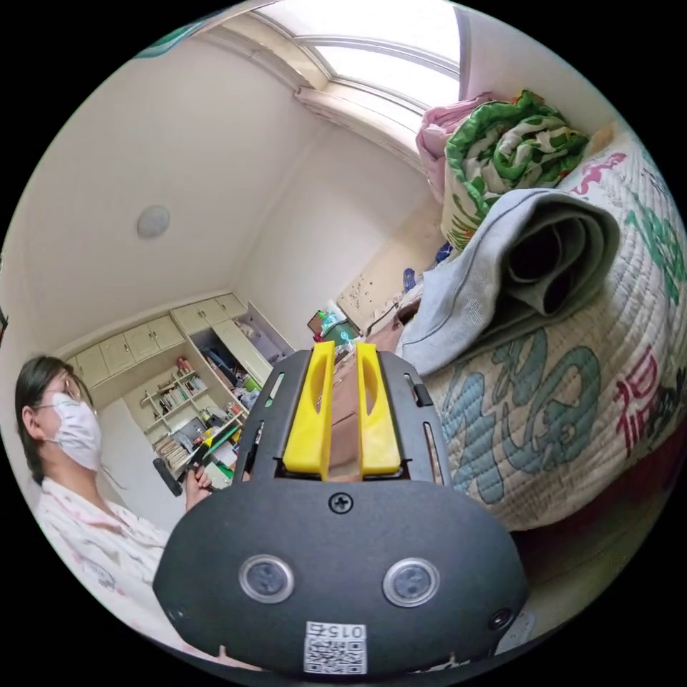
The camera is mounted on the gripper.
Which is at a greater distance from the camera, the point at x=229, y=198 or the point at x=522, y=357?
point at x=229, y=198
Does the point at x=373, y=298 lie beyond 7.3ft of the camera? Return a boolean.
true
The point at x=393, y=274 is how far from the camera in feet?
11.8
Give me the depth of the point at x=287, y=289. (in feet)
15.7
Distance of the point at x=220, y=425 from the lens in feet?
12.1
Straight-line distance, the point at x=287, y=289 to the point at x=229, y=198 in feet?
8.2
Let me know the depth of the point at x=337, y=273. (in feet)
13.5
